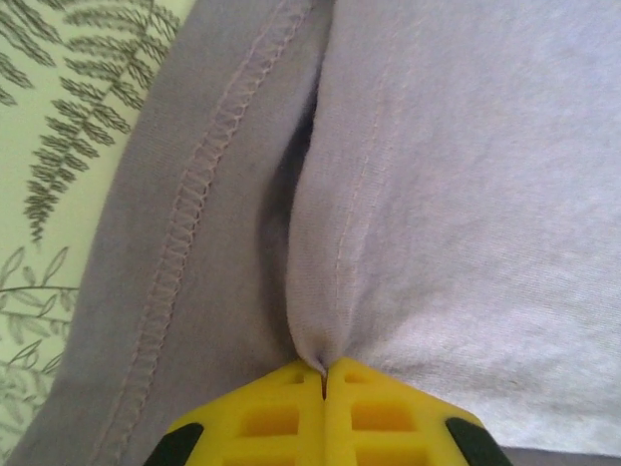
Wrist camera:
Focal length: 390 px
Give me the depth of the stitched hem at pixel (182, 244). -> 3.4 inches
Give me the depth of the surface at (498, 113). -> 3.9 inches
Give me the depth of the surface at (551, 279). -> 4.2 inches
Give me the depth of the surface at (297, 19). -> 3.4 inches
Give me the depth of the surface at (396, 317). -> 3.9 inches
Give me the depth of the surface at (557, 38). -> 3.9 inches
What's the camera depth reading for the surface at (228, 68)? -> 3.3 inches
